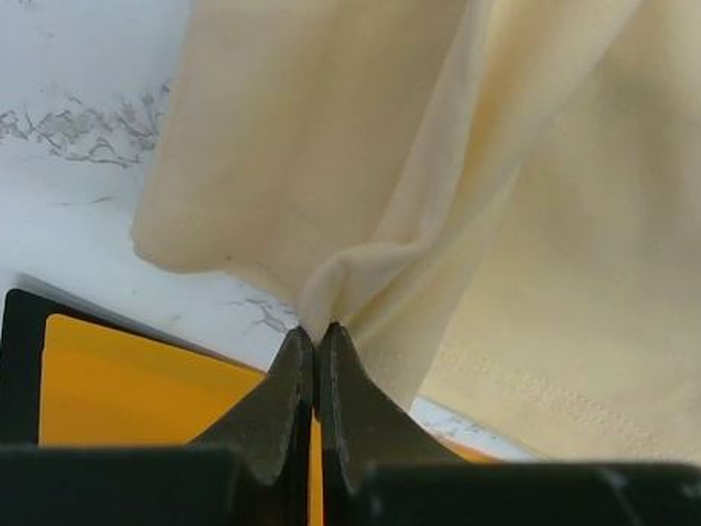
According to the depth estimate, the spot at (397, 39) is 6 inches from the camera.
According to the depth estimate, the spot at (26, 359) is 9 inches from the camera.
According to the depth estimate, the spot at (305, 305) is 6 inches from the camera.
